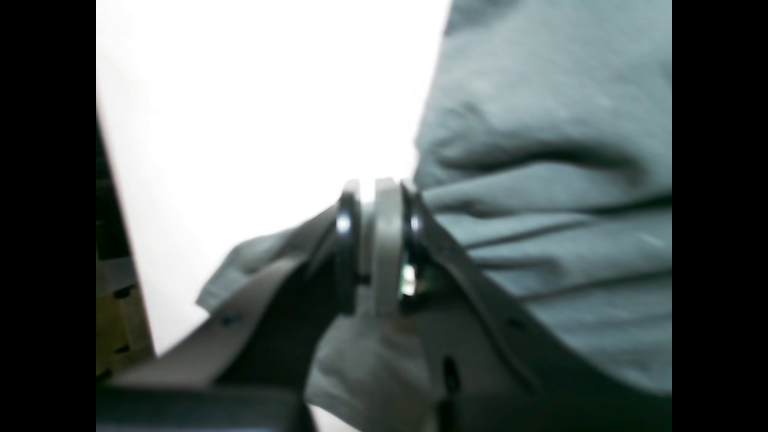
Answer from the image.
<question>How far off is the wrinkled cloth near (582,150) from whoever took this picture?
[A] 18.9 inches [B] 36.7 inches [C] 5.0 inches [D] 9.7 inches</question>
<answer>C</answer>
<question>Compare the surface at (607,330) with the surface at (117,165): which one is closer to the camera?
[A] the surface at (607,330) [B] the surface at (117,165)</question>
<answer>A</answer>
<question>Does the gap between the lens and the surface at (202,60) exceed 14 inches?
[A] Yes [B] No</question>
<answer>B</answer>
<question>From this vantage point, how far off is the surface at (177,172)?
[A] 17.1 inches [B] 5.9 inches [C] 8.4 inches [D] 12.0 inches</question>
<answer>C</answer>
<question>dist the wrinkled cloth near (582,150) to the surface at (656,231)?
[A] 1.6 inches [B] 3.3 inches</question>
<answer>A</answer>
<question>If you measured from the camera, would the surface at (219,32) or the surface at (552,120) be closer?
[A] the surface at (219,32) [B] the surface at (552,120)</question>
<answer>B</answer>
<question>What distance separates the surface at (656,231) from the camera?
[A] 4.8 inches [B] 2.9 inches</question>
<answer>A</answer>
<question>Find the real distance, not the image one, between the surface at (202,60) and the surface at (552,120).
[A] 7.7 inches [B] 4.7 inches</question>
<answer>A</answer>
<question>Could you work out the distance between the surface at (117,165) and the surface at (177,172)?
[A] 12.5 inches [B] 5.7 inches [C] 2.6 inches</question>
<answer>C</answer>
